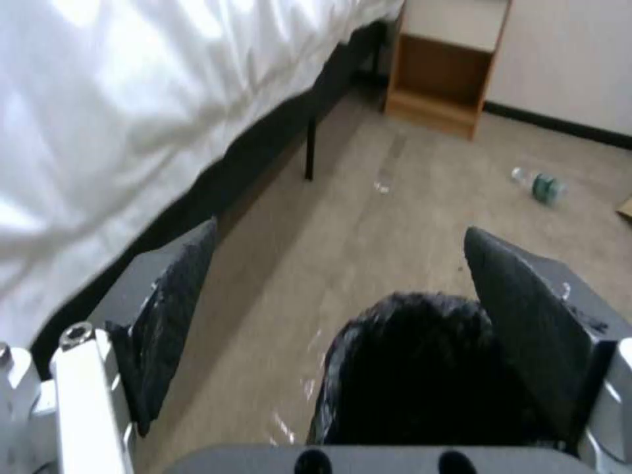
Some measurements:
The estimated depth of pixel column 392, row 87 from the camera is 1.5 m.
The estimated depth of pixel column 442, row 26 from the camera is 1.3 m.
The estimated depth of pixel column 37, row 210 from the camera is 0.2 m.
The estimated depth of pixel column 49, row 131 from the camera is 0.2 m.
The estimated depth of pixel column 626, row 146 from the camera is 1.5 m.
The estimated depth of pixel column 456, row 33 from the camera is 1.3 m.
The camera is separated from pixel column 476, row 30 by 1.2 m.
